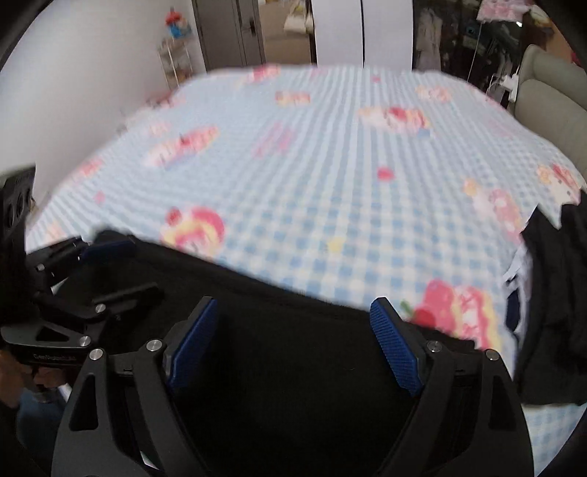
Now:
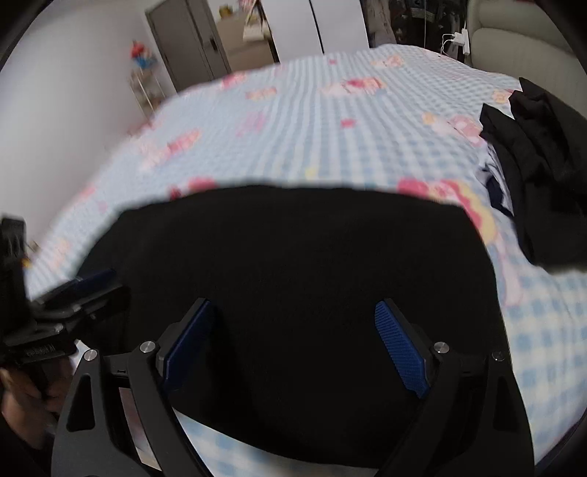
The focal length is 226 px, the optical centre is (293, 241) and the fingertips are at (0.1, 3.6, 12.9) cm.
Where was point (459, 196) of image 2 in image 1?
[480, 312]
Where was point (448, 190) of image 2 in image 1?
[471, 302]
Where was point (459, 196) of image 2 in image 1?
[479, 313]
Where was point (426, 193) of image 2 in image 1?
[450, 306]
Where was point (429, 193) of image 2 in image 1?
[453, 305]
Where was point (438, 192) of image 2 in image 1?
[461, 304]
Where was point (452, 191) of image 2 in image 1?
[475, 304]
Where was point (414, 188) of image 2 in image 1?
[440, 296]
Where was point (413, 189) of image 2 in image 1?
[439, 298]
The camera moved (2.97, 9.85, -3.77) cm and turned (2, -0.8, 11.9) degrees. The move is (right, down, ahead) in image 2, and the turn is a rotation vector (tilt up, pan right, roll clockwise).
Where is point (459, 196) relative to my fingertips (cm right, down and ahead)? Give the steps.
Match in image 1: (480, 312)
Lens distortion: too large to triangulate
Estimated depth ≈ 22.0 cm
Right of the camera ≈ 20.7 cm
Down from the camera ≈ -5.6 cm
From the fingertips = (right, down, depth) − fingertips = (20.7, -5.6, 22.0) − (0.1, 3.6, 12.9) = (20.6, -9.2, 9.1) cm
Is that point where the fingertips would close? no
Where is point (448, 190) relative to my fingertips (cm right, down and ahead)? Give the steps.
Match in image 1: (471, 302)
Lens distortion: too large to triangulate
Estimated depth ≈ 23.0 cm
Right of the camera ≈ 19.5 cm
Down from the camera ≈ -6.4 cm
From the fingertips = (right, down, depth) − fingertips = (19.5, -6.4, 23.0) − (0.1, 3.6, 12.9) = (19.4, -10.0, 10.1) cm
Is that point where the fingertips would close? no
